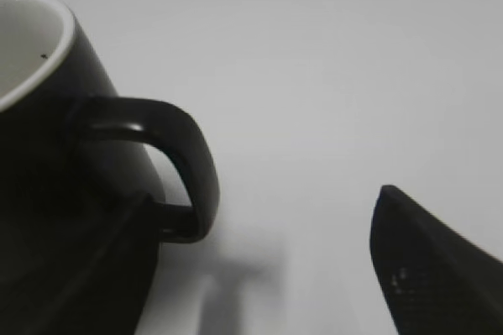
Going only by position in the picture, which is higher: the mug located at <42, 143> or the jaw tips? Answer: the mug located at <42, 143>
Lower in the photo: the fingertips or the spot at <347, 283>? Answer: the spot at <347, 283>
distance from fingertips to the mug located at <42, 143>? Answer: 6.2 centimetres
